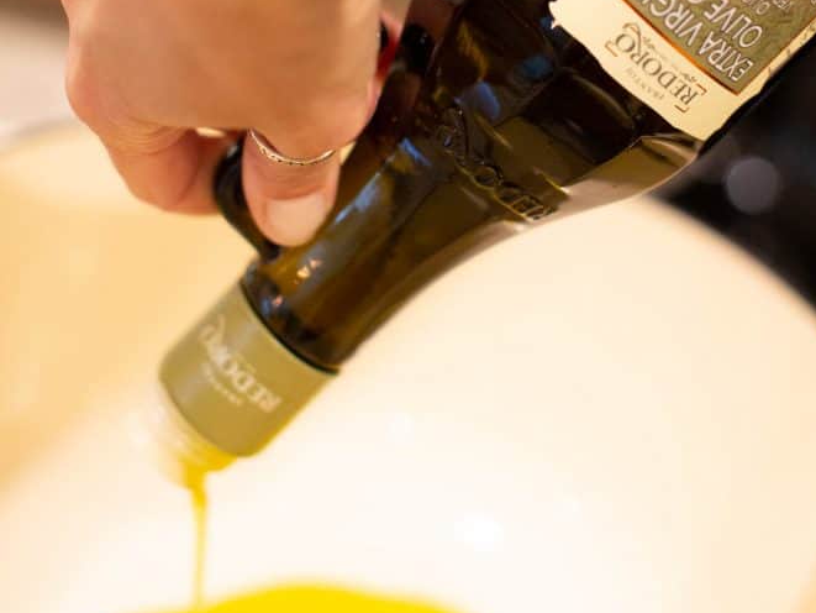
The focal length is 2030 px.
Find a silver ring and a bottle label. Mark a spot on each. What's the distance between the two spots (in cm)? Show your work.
Silver ring: pixel (287, 157), depth ~ 45.8 cm
Bottle label: pixel (704, 20), depth ~ 44.6 cm
Offset across the image ~ 9.8 cm
Depth offset = 45.8 - 44.6 = 1.2 cm
Total distance = sqrt(offset across the image**2 + depth offset**2) = sqrt(9.8**2 + 1.2**2) = 9.9 cm
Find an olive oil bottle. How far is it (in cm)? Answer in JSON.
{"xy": [496, 155], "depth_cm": 49.2}
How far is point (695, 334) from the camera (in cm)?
67.9
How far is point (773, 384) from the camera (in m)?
0.662
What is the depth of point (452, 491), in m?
0.686
